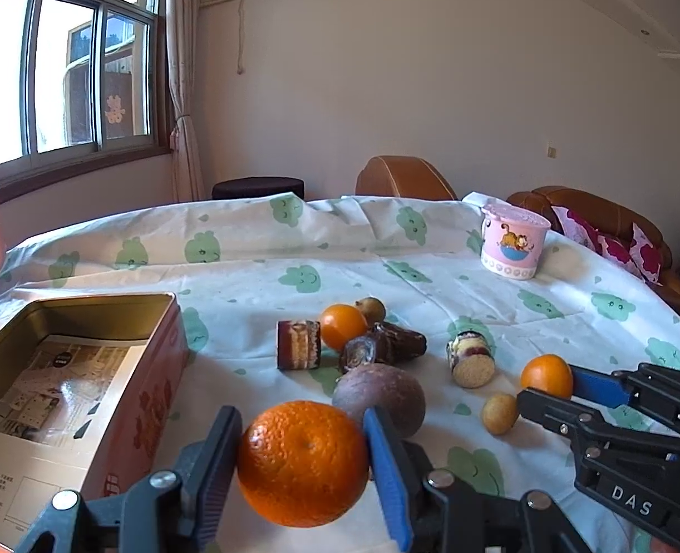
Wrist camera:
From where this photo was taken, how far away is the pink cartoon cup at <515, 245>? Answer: roughly 40.9 centimetres
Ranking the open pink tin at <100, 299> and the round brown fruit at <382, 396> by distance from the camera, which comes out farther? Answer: the open pink tin
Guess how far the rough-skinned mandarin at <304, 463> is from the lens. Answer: roughly 8.9 centimetres
